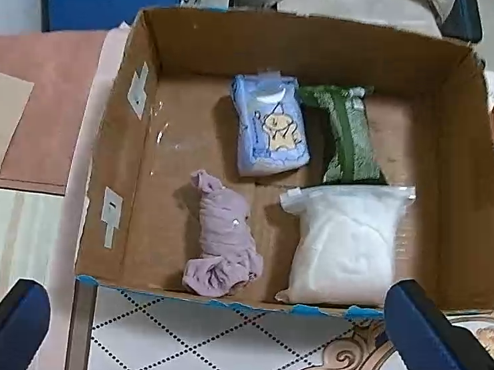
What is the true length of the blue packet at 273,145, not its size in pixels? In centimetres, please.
Roughly 9.9 centimetres.
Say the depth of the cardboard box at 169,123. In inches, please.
Roughly 16.8 inches.
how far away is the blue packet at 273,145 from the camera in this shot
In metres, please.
Roughly 0.385 metres.
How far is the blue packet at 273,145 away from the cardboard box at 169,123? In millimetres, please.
Roughly 113 millimetres.
